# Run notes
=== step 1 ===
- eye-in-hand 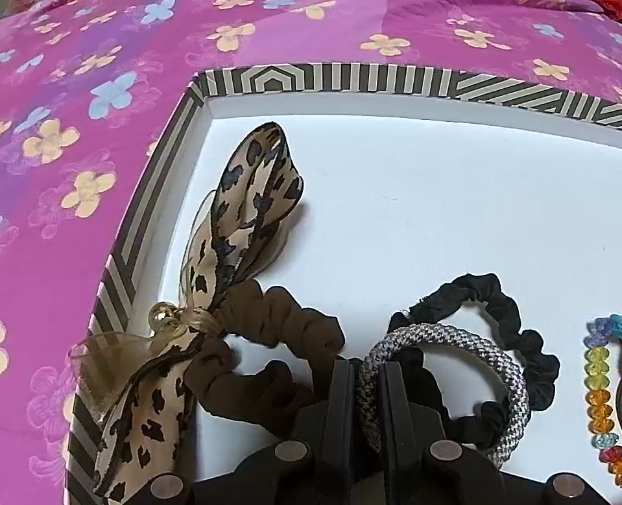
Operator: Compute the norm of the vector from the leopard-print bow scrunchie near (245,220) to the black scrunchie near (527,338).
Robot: Straight-line distance, the leopard-print bow scrunchie near (245,220) to the black scrunchie near (527,338): 0.115 metres.
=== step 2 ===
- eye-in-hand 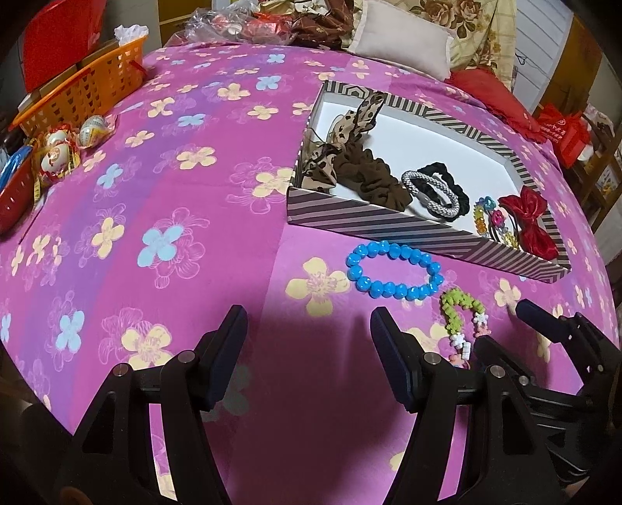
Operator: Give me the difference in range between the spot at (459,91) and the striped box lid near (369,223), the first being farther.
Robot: From the camera, the spot at (459,91) is more distant than the striped box lid near (369,223) by 0.262 metres.
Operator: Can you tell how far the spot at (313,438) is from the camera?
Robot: From the lens, the spot at (313,438) is about 0.107 metres away.
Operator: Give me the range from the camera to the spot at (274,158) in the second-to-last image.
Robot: Along the camera's viewing axis, the spot at (274,158) in the second-to-last image is 0.133 metres out.
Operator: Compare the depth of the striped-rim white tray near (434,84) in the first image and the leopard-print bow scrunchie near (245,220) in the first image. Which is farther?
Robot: Ranking the striped-rim white tray near (434,84) in the first image and the leopard-print bow scrunchie near (245,220) in the first image by depth, the farther comes out as the striped-rim white tray.
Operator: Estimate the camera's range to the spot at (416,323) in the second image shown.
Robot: The estimated depth of the spot at (416,323) in the second image shown from the camera is 0.149 metres.
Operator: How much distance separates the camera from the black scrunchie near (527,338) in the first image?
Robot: The black scrunchie near (527,338) in the first image appears at a camera distance of 0.135 metres.
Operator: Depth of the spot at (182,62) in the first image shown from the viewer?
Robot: Along the camera's viewing axis, the spot at (182,62) in the first image shown is 0.282 metres out.
